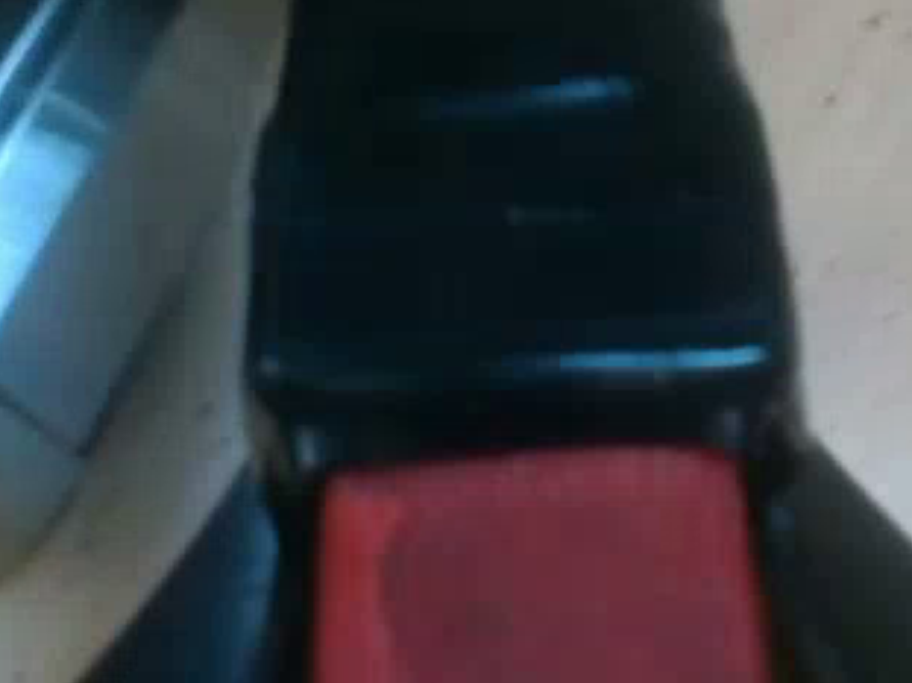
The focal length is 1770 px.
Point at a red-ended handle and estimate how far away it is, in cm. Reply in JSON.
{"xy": [541, 619], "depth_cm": 8.1}
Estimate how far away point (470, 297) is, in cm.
8.5
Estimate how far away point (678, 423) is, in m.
0.085
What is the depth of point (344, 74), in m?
0.091
